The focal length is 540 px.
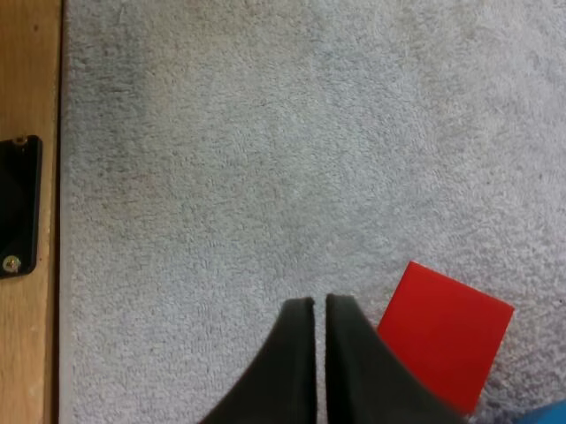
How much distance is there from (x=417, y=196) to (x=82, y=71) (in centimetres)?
19.9

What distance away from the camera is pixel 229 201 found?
26.0 centimetres

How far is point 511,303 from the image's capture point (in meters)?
0.224

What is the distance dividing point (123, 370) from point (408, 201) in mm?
146

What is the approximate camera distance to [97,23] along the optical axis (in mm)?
322

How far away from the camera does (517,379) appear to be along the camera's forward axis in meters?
0.211

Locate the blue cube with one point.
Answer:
(550, 413)

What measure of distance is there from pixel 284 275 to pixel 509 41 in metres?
0.167

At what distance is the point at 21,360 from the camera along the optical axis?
234 millimetres

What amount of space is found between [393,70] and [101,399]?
210 millimetres

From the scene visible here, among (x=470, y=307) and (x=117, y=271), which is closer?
(x=470, y=307)

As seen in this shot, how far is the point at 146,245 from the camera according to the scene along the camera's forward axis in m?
0.255

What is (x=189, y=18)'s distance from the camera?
1.028 ft

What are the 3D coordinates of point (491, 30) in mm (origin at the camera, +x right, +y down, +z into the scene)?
(105, -99, 282)

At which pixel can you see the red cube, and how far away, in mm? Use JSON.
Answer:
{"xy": [447, 334], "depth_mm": 172}

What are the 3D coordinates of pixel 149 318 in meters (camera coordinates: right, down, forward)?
(-0.062, 0.044, 0.239)

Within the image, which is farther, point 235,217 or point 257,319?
point 235,217

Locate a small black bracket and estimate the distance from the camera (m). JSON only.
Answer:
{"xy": [18, 206], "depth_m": 0.261}

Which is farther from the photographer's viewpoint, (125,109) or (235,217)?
(125,109)

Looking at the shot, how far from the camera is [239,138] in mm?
275
